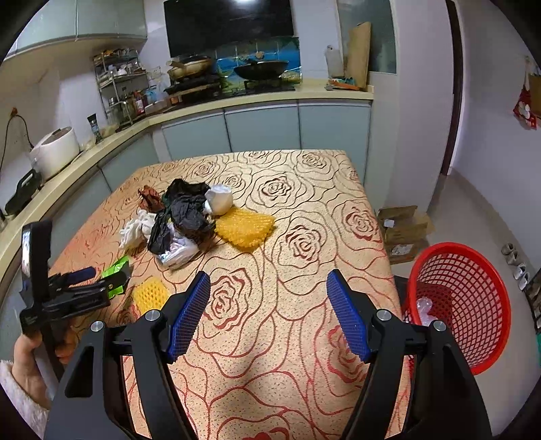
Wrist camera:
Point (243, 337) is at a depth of 7.2 inches.
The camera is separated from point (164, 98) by 46.2 inches.
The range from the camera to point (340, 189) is 14.1 inches.
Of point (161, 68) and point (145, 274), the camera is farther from point (161, 68).
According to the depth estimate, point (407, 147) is 28.1 inches from the camera.
